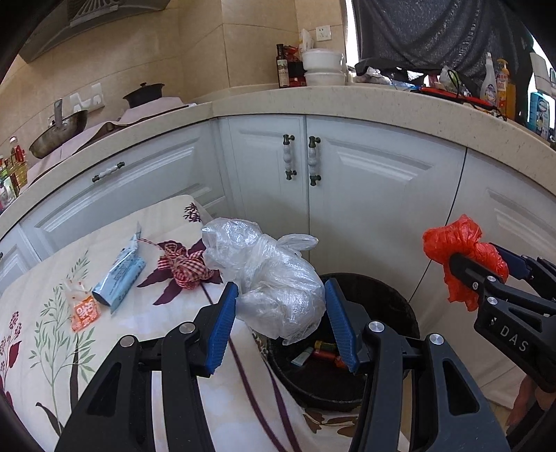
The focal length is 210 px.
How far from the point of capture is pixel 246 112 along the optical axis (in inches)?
20.66

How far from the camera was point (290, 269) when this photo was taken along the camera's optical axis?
0.118 meters

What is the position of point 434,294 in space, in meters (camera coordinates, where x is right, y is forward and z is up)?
(0.355, 0.384, -0.140)

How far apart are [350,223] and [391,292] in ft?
0.628

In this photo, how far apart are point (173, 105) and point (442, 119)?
33.01 inches

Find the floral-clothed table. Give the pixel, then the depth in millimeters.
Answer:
(146, 334), 162 millimeters

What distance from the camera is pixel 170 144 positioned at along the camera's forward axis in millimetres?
592

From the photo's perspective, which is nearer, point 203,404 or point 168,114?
point 203,404

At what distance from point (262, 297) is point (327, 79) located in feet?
2.959

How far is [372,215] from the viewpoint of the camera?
0.433 metres

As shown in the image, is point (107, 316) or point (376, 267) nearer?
point (107, 316)

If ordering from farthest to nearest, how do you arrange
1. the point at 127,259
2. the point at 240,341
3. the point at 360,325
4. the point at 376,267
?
the point at 376,267 > the point at 127,259 > the point at 240,341 > the point at 360,325

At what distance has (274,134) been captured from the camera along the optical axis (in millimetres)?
523

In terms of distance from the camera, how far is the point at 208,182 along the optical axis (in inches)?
30.17

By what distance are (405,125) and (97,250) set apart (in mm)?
567

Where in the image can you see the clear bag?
[275, 289]

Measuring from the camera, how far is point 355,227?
48.6cm

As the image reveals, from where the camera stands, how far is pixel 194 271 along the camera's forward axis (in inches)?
7.56

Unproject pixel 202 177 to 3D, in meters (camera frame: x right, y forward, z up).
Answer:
(-0.289, 0.738, 0.208)

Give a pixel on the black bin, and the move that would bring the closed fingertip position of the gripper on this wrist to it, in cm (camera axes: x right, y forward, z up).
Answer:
(393, 303), offset (22.8, 24.3, -10.6)
